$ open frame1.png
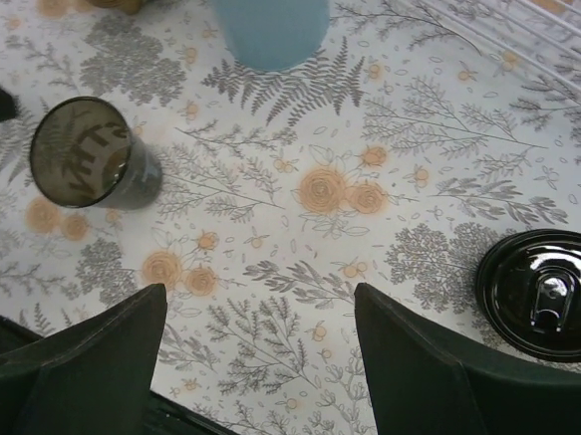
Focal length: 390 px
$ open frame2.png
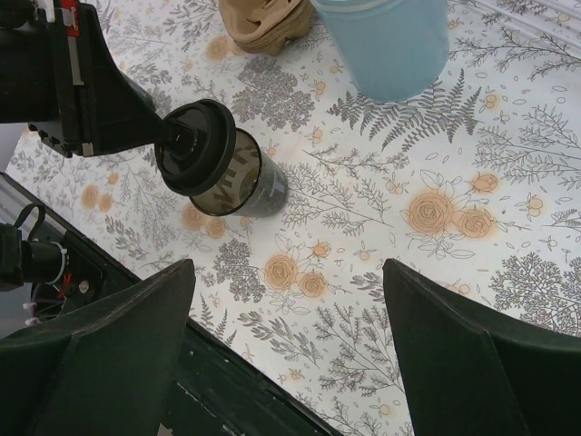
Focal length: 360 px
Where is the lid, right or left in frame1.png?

Right.

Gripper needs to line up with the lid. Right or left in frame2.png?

Left.

